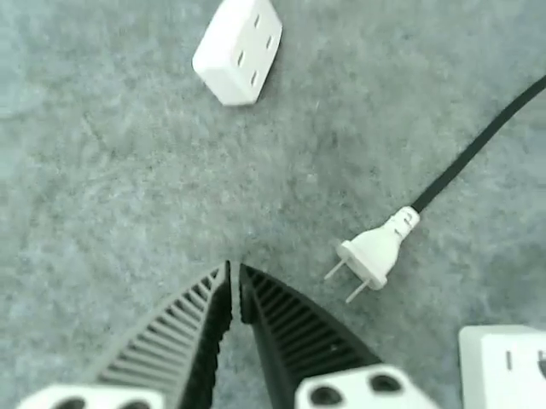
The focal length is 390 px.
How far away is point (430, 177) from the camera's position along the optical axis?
0.175 m

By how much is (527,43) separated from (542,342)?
15.0 centimetres

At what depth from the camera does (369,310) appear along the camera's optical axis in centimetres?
15.7

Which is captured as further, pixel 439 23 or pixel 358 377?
pixel 439 23

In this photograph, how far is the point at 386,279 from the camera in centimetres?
15.1

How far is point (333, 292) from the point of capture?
0.517ft

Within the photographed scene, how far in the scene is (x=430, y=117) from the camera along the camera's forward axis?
18.3 centimetres

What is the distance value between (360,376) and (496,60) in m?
0.186

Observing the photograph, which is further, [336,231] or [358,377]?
[336,231]

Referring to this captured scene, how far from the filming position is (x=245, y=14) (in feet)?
0.521

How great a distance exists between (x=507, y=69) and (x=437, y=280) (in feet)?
0.375

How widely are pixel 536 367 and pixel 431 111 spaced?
0.113 meters

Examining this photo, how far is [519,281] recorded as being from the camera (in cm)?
16.6

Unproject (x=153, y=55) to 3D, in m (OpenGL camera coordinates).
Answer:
(-0.052, 0.068, -0.182)

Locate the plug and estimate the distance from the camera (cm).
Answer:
(371,256), 15.2 cm

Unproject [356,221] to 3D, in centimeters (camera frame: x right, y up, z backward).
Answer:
(3.9, -0.9, -16.7)

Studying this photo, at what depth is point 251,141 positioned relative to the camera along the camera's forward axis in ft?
0.567
